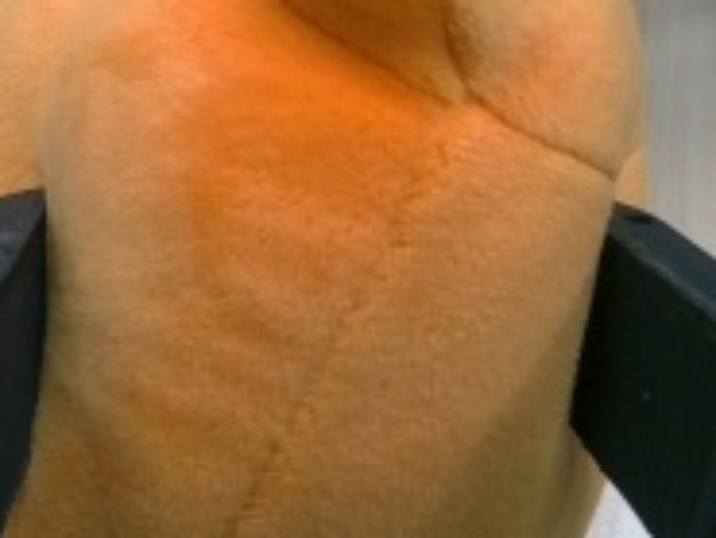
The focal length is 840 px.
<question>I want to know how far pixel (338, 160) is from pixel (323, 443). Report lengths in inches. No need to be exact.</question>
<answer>Around 1 in.</answer>
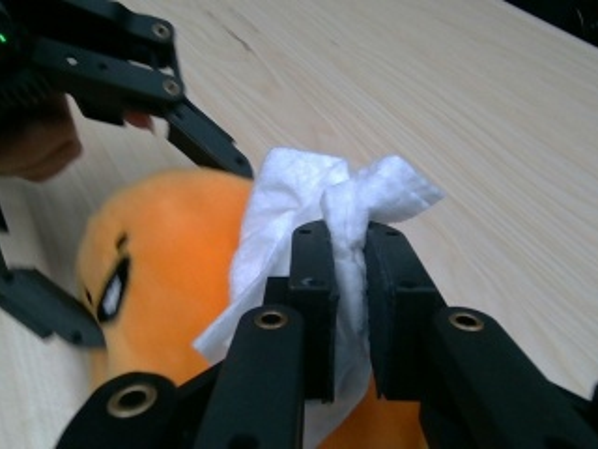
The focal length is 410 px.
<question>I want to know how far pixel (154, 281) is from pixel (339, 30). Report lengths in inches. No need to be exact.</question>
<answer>Around 15 in.</answer>
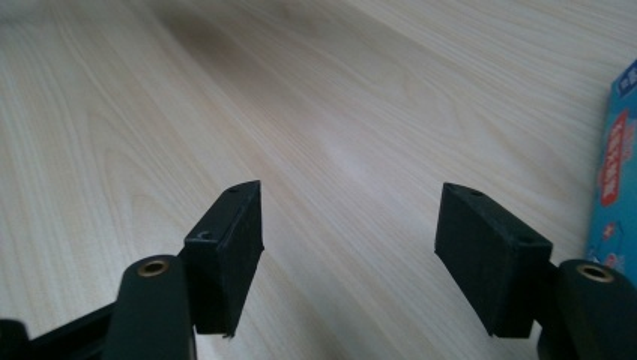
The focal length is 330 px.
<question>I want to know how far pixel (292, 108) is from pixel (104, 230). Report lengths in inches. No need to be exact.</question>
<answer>Around 5 in.</answer>
